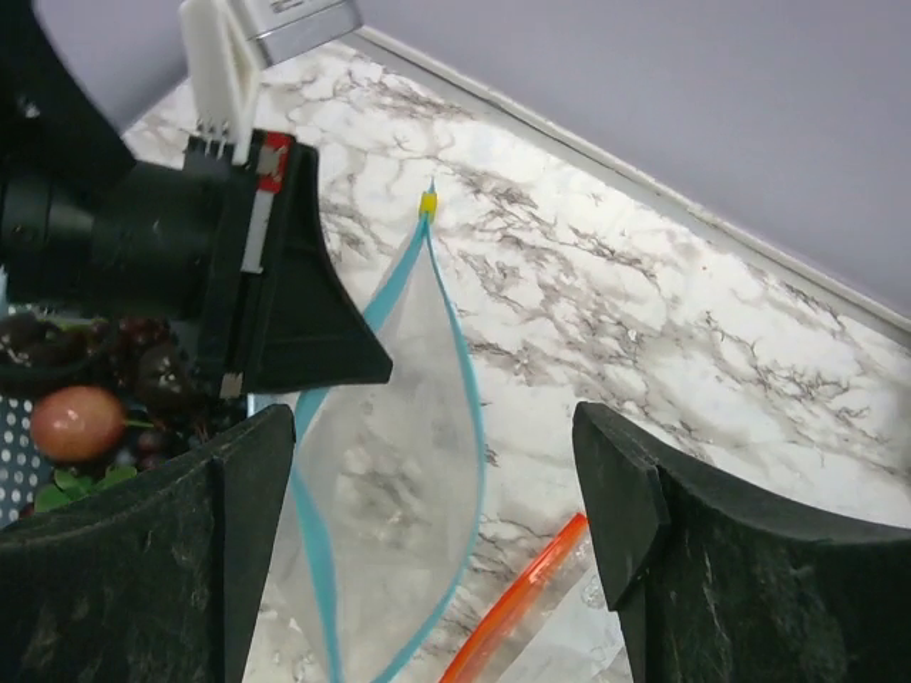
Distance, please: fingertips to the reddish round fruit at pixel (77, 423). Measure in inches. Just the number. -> 15.4
